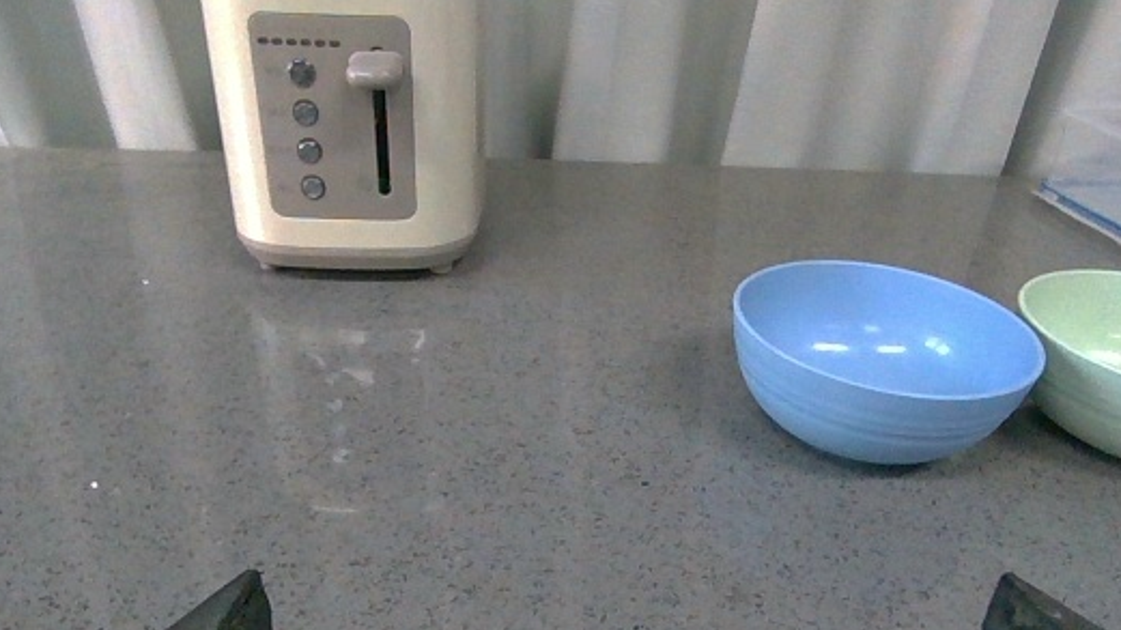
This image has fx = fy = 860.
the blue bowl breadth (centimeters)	12.0
